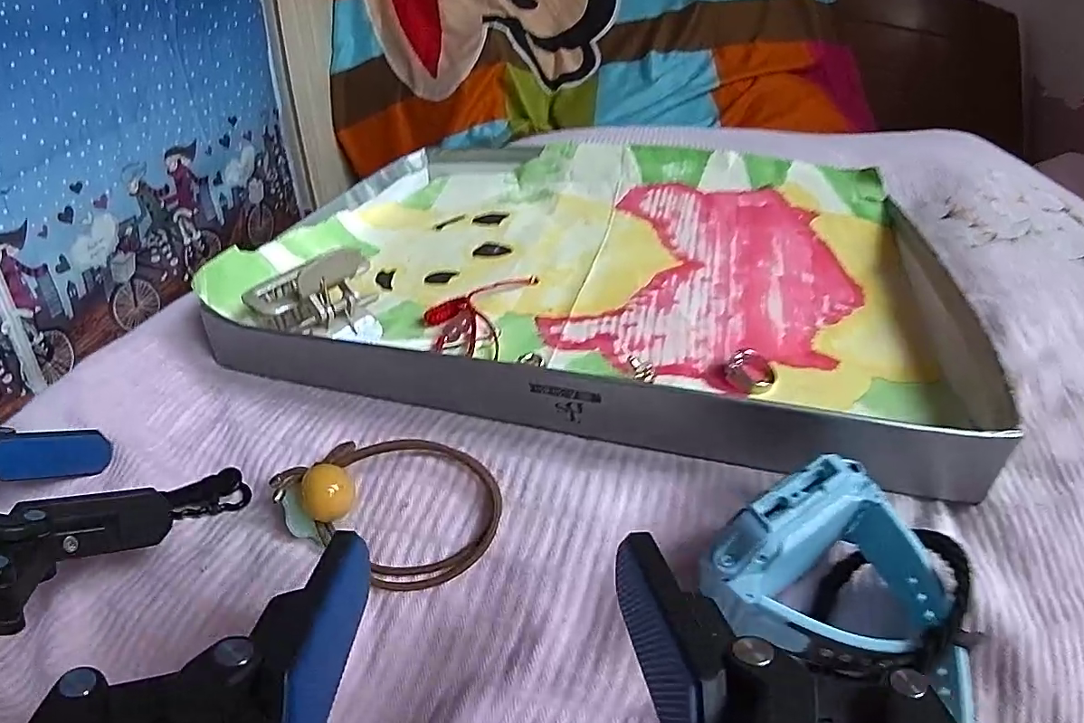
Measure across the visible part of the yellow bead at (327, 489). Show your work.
Real size ≈ 1.9 cm
Opposite edges: (327, 463), (327, 523)
Apparent size = 523 − 463 = 60 px
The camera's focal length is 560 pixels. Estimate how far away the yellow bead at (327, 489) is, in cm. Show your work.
Depth = focal length × real size / apparent size = 560 × 1.9 / 60 = 17.7 cm
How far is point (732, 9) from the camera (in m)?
0.97
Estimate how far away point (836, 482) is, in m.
0.12
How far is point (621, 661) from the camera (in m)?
0.13
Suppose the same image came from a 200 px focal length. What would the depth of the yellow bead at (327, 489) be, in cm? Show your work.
Depth = focal length × real size / apparent size = 200 × 1.9 / 60 = 6.3 cm
